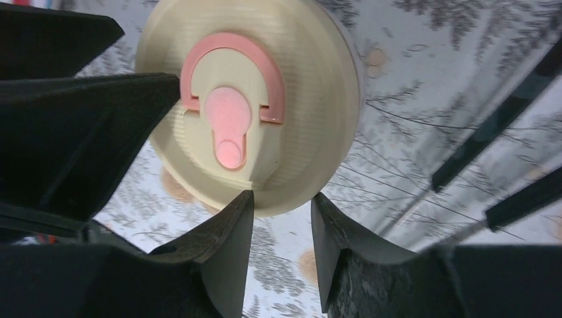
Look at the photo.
Input: Along the line the hand is pointing, how far ahead of the fingertips does the cream-lidded bowl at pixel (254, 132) lie? (Unit: mm) Roughly is fine.
Output: 14
Input: How far is the cream-lidded bowl laterally from where the fingertips are? (Unit: mm) Roughly is fine. Positive means right.
Output: -13
